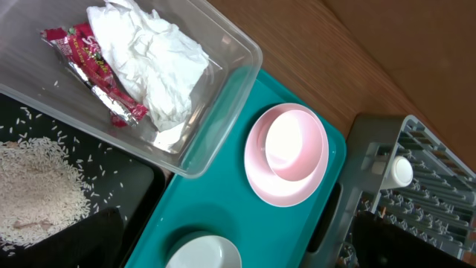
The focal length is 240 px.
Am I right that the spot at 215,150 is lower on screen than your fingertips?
No

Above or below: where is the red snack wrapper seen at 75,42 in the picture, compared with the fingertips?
Above

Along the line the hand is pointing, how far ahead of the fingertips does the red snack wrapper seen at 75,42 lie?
Around 22.0 centimetres

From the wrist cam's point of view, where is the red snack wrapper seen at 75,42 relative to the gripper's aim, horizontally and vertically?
Left by 18.6 centimetres; up by 4.7 centimetres

